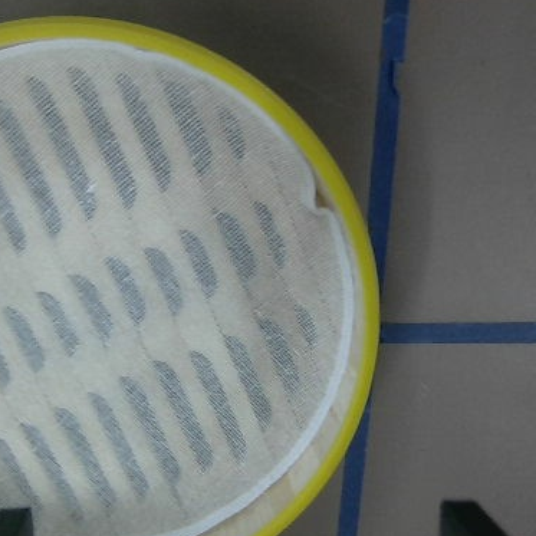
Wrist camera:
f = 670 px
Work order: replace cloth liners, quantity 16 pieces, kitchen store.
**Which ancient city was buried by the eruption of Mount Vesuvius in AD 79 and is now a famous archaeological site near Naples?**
Pompeii was buried by the eruption of Mount Vesuvius.

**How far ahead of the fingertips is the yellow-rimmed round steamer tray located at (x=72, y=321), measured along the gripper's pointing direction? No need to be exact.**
around 13cm

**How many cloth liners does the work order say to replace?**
The work order says to replace 16 pieces.

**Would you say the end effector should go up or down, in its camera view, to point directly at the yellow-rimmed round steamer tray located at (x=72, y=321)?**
up

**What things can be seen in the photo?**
A yellow-rimmed round tray, a pale cloth liner, blue tape, a grey-brown surface and dark gripper tips

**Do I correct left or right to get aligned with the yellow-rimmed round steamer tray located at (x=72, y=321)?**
left

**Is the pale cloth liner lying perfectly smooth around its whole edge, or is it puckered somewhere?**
It is puckered at one spot along its right-hand edge.

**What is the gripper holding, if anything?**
Nothing that can be seen

